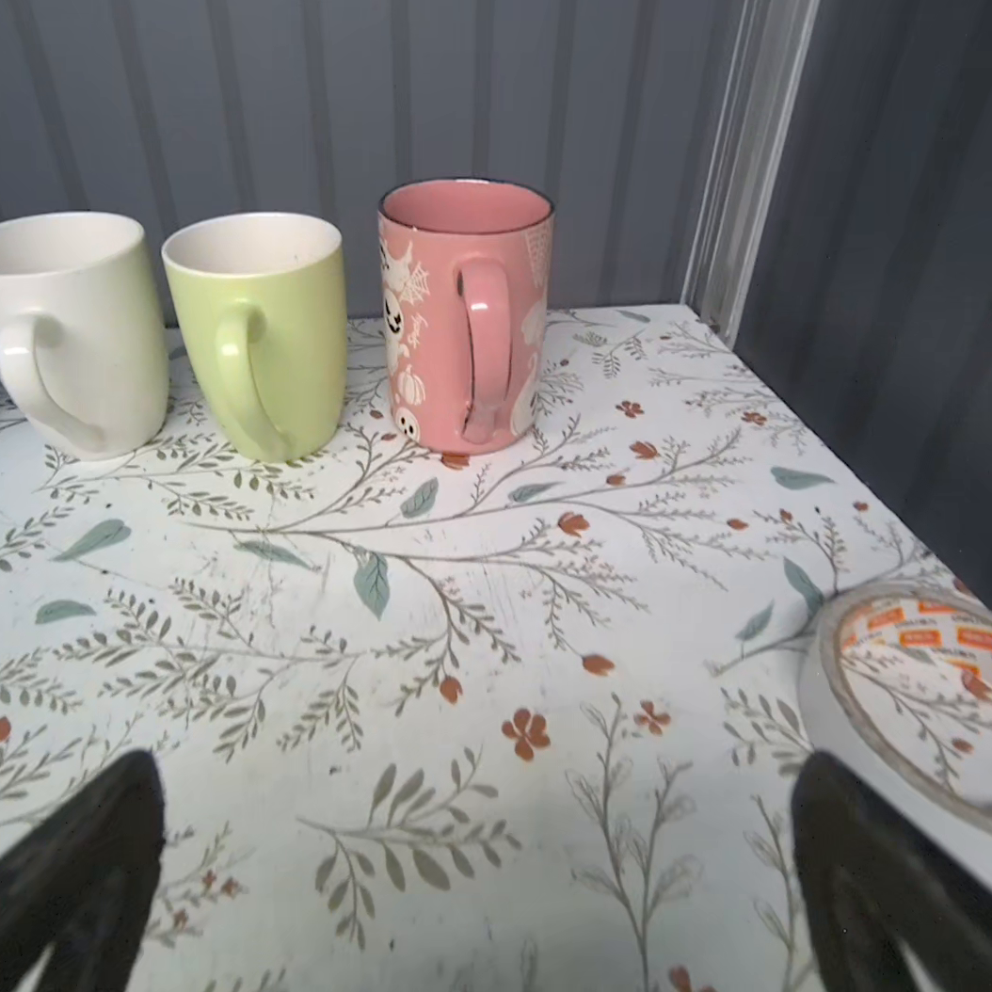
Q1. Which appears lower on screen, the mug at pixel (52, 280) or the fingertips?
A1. The fingertips.

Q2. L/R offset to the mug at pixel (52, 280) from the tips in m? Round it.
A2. Left 0.18 meters.

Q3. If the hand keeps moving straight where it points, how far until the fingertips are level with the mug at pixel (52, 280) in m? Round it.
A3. Approximately 0.20 meters.

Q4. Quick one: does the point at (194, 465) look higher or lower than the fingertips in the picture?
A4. Higher.

